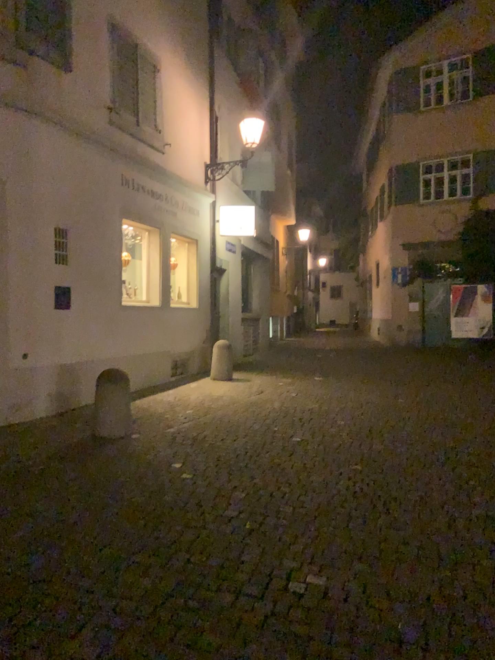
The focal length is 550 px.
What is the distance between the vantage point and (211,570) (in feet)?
9.87

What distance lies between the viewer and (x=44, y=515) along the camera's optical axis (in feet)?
11.9

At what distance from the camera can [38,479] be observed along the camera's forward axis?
4258 millimetres

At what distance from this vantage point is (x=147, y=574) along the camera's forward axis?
9.66 ft

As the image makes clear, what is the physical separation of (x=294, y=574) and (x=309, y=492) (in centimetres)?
127

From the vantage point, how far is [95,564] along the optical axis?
303cm

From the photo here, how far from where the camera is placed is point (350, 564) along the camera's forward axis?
3105 millimetres

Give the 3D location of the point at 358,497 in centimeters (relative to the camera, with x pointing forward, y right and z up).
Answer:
(412, 84, -131)

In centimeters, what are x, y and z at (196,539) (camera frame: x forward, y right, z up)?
(338, -31, -133)

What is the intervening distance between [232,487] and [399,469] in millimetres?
1524

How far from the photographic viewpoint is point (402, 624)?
2.56 meters

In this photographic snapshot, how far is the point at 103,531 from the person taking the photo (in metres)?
3.46

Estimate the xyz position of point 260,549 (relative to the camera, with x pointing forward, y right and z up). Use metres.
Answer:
(3.27, 0.08, -1.35)

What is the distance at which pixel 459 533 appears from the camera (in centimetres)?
354
